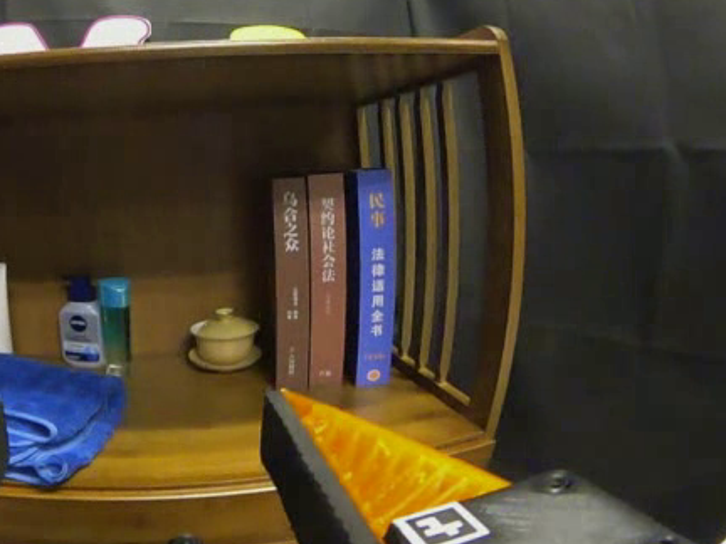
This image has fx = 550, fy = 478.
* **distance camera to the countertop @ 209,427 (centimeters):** 51.2
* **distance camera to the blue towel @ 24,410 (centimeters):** 38.6
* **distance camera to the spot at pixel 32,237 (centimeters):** 61.4
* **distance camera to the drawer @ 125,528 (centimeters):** 37.7
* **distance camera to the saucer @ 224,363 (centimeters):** 64.3
